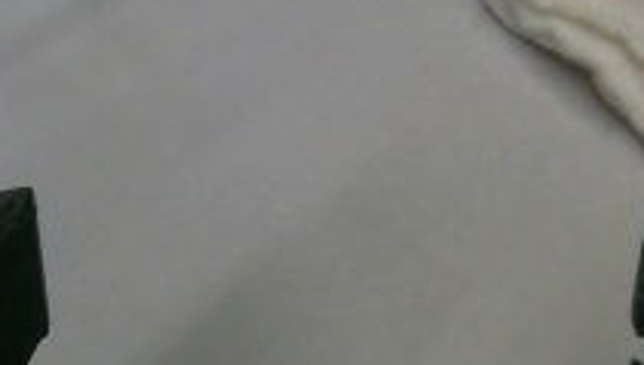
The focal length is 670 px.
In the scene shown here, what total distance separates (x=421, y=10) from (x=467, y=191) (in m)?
0.065

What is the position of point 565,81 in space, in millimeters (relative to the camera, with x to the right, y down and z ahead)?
(72, -30, 203)

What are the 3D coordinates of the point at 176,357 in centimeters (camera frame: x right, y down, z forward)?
(-3.2, 3.8, 14.2)

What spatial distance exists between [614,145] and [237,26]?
11.3 cm

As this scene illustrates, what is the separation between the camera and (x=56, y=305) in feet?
0.468

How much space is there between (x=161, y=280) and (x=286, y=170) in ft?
0.141

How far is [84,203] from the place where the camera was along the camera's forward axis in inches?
6.17

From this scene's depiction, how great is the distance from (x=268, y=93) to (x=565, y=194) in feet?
0.275

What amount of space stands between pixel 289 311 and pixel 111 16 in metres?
0.101

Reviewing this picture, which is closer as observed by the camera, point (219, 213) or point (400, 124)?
point (219, 213)

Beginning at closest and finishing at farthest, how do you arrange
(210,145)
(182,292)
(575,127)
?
(182,292) → (210,145) → (575,127)

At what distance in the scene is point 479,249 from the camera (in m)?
0.168

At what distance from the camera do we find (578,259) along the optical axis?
6.76 inches

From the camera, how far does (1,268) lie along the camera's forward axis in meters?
0.079

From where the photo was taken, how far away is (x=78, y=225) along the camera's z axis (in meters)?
0.154

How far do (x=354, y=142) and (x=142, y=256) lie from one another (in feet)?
0.207

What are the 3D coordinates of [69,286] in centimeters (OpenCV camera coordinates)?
(-5.7, 2.3, 14.6)

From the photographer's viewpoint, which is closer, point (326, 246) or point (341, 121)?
point (326, 246)

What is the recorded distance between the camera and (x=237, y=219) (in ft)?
0.530

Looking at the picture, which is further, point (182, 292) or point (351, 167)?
point (351, 167)

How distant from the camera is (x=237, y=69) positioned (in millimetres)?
186

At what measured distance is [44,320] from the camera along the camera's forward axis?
0.299ft

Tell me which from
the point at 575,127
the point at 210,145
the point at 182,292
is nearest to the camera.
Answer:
the point at 182,292
